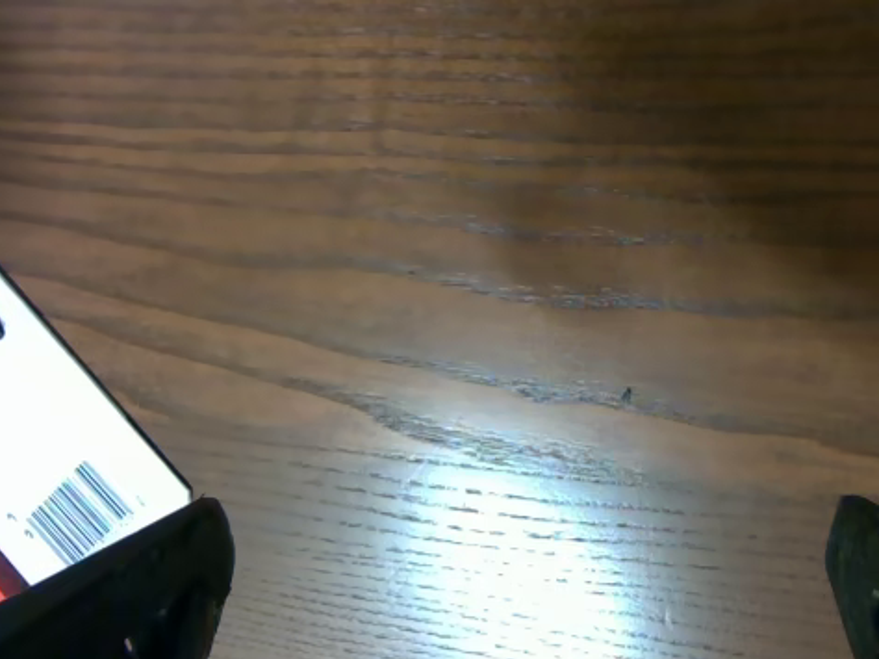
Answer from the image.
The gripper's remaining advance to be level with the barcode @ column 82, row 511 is 81 mm.
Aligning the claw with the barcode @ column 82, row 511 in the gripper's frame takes 144 mm to the left and 64 mm down.
